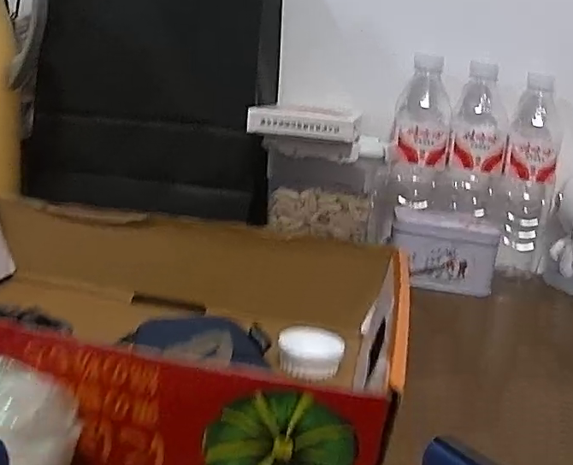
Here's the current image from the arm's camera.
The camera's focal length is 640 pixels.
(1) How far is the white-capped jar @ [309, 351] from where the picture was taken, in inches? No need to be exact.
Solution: 15 inches or so.
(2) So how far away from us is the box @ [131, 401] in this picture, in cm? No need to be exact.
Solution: Close to 23 centimeters.
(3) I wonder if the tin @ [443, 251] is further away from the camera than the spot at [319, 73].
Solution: Nope.
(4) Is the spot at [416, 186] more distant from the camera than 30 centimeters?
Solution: Yep.
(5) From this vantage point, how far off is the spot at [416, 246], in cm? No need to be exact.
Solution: Around 59 centimeters.
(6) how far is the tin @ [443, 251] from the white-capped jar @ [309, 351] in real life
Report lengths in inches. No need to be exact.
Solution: The distance is about 10 inches.
